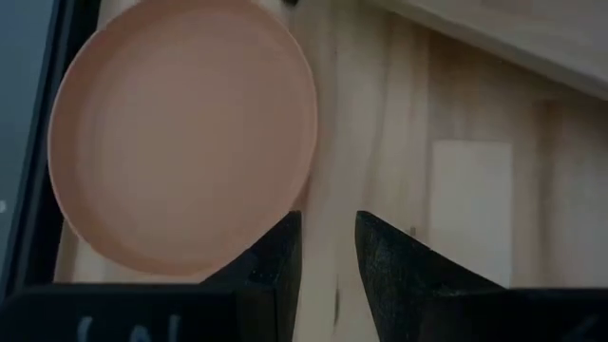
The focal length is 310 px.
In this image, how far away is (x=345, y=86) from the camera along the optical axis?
193mm

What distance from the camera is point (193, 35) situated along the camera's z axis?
218mm

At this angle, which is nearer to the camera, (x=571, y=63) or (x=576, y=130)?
(x=571, y=63)

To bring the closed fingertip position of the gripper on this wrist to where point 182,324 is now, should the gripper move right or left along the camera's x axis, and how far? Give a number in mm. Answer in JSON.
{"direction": "left", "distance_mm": 24}

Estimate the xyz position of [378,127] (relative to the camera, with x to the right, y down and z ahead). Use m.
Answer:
(0.043, -0.028, 0.184)

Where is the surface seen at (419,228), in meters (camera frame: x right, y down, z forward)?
(0.063, 0.030, 0.171)

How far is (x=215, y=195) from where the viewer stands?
198 mm

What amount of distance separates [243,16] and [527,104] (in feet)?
0.60

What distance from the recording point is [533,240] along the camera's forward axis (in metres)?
0.16

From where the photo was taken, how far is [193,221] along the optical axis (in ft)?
0.65

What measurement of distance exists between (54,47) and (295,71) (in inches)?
7.85

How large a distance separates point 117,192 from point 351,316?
174 millimetres

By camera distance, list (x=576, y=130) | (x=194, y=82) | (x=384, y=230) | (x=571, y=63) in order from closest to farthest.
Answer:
1. (x=384, y=230)
2. (x=571, y=63)
3. (x=576, y=130)
4. (x=194, y=82)

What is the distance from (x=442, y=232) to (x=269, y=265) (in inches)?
5.18

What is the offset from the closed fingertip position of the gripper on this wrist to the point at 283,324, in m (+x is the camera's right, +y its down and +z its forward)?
(-0.015, 0.015, -0.041)

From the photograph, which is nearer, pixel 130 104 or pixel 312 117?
pixel 312 117

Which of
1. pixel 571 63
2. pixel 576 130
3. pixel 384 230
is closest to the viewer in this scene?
pixel 384 230

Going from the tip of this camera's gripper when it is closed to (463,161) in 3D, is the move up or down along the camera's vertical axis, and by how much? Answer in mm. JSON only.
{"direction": "up", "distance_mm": 26}

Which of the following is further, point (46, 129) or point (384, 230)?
point (46, 129)

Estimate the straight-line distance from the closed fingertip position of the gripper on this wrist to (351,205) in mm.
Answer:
73

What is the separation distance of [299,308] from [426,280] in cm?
13.3

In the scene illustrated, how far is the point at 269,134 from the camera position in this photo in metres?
0.20

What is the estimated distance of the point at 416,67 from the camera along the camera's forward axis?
186 millimetres

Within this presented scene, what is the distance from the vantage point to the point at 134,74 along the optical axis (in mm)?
224

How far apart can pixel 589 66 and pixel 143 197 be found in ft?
0.82

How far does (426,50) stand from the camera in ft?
0.61

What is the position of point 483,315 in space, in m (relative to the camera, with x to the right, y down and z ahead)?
(0.025, 0.020, 0.043)
